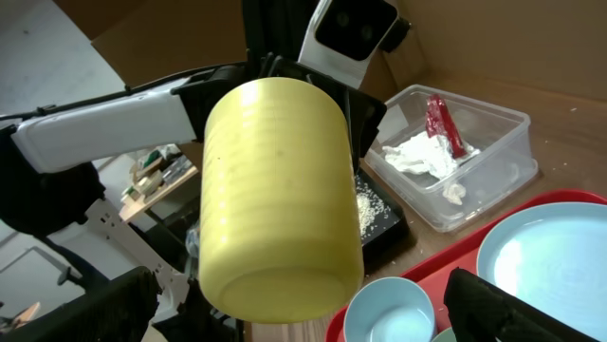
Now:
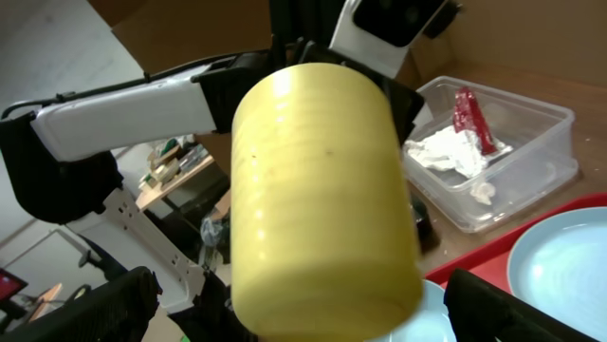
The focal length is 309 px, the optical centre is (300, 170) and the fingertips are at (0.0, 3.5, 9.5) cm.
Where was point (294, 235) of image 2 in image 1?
[249, 219]
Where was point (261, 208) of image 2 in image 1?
[223, 199]
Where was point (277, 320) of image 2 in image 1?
[236, 293]
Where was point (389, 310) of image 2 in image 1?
[332, 284]
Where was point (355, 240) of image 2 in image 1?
[299, 223]
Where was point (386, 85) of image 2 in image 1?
[347, 95]
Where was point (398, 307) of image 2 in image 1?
[339, 282]
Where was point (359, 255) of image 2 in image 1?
[303, 234]
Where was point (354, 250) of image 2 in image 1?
[298, 230]
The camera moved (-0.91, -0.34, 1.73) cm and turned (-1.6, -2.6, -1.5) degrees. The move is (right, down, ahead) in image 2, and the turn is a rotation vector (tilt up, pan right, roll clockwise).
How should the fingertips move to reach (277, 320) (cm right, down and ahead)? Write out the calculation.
Same point in image 1: (236, 293)
Lens distortion: small
With the camera's turn undone = (236, 293) rotated by (1.6, 2.6, 1.5) degrees = (248, 281)
Shift in y = 281 - 320 = -39 px
Pixels from centre = 281 - 170 = 111 px
Depth = (focal length * move down - pixels from centre * move ahead) / shift = (309 * (-0.34) - 111 * 1.73) / (-39) = (-105.06 - 192.03) / (-39) = -297.09 / (-39) = 7.6 cm
Right of the camera = (x - centre x) * depth / focal length = (277 - 300) * 7.6 / 309 = -0.6 cm
Down from the camera = (y - centre y) * depth / focal length = (320 - 170) * 7.6 / 309 = 3.7 cm
From the fingertips = (right, down, depth) - fingertips = (-0.6, 3.7, 7.6) - (0.0, 3.5, 9.5) = (-0.6, 0.2, -1.9) cm
Would closing now pinch that exact spot? yes
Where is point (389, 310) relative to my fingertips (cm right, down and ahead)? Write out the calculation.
Same point in image 1: (332, 284)
Lens distortion: small
With the camera's turn undone = (332, 284) rotated by (1.6, 2.6, 1.5) degrees = (343, 276)
Shift in x = 343 - 389 = -46 px
Pixels from centre = 343 - 300 = 43 px
Depth = (focal length * move right - pixels from centre * move ahead) / shift = (309 * (-0.91) - 43 * 1.73) / (-46) = (-281.19 - 74.39) / (-46) = -355.58 / (-46) = 7.7 cm
Right of the camera = (x - centre x) * depth / focal length = (389 - 300) * 7.7 / 309 = 2.2 cm
Down from the camera = (y - centre y) * depth / focal length = (310 - 170) * 7.7 / 309 = 3.5 cm
From the fingertips = (right, down, depth) - fingertips = (2.2, 3.5, 7.7) - (0.0, 3.5, 9.5) = (2.2, 0.0, -1.8) cm
Would closing now pinch that exact spot? maybe
